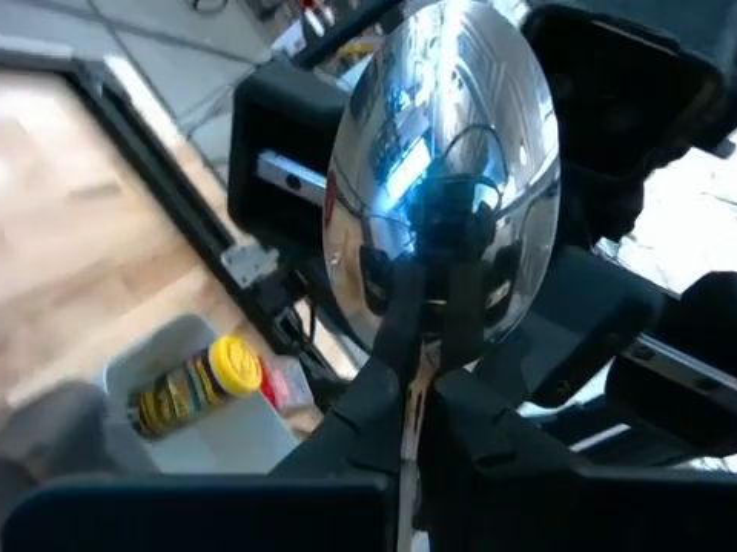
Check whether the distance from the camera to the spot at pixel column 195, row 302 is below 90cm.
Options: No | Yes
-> Yes
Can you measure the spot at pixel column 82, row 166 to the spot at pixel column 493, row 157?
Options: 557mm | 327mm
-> 557mm
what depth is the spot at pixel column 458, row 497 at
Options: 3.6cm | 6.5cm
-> 6.5cm
